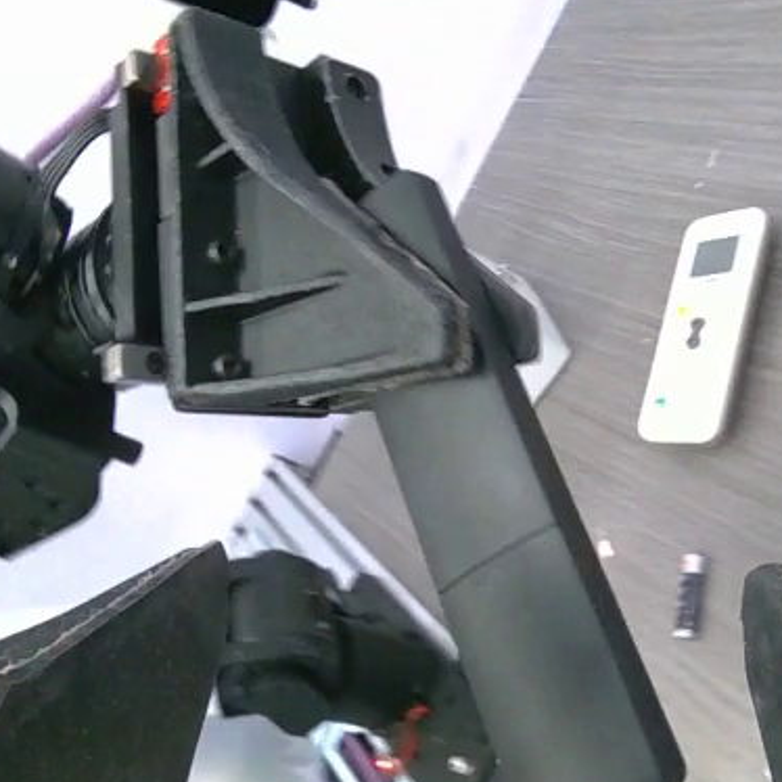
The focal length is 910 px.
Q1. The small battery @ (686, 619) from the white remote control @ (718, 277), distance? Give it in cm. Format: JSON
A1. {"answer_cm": 17.9}

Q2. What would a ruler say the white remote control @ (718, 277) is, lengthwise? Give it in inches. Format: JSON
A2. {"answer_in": 5.1}

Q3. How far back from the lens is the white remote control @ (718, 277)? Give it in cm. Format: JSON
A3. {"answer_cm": 47.5}

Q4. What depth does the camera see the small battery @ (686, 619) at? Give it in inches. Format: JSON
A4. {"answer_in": 17.4}

